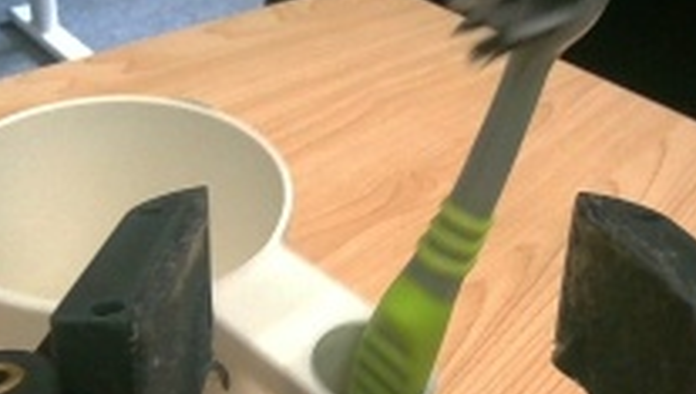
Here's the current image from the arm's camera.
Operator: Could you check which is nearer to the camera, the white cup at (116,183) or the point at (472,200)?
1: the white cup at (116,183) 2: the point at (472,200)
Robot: 2
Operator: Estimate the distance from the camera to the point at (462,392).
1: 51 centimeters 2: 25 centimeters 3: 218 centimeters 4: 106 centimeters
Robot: 2
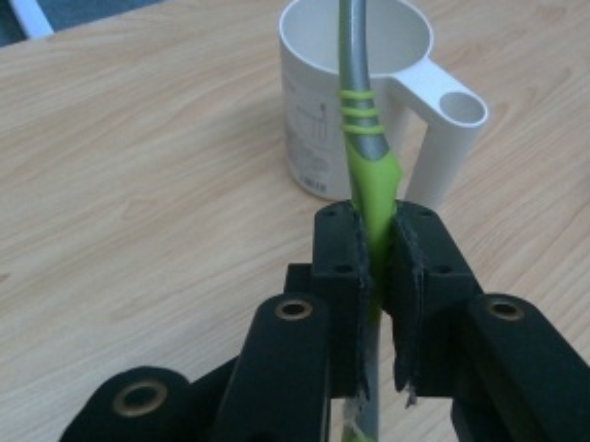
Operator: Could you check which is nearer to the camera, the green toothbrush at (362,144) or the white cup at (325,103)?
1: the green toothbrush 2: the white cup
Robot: 1
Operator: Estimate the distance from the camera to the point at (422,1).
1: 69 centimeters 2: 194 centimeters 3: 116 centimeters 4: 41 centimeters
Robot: 4
